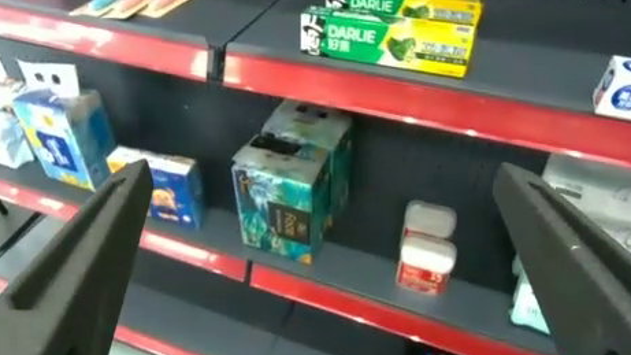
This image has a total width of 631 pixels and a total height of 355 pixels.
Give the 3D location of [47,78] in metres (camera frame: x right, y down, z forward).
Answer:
(-0.488, -0.179, 0.800)

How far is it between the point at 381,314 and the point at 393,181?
0.854 ft

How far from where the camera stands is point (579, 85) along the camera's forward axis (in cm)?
47.3

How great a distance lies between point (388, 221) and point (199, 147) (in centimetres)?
44.2

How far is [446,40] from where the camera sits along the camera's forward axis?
0.47 metres

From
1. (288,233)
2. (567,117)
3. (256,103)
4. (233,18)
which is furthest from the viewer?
(256,103)

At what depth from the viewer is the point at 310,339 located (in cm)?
102.2

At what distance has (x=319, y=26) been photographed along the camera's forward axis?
0.49 metres

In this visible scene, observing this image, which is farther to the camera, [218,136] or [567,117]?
[218,136]

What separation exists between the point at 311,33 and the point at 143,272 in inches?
34.22

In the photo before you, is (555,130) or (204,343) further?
(204,343)

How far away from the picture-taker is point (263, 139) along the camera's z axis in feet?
2.37

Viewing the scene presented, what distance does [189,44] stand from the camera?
0.53 meters

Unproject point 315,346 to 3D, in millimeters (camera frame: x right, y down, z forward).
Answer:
(0, 384, 1012)

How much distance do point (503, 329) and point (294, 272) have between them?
334mm

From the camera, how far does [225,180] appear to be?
926 mm

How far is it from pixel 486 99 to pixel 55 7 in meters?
0.56

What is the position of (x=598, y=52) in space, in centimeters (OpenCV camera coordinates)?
(32.3, -14.2, 53.4)

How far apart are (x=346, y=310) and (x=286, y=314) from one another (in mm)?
377

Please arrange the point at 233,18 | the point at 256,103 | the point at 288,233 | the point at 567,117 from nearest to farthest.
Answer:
the point at 567,117, the point at 233,18, the point at 288,233, the point at 256,103

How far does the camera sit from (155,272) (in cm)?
113.2

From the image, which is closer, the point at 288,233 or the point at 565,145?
the point at 565,145

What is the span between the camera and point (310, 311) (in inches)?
42.37
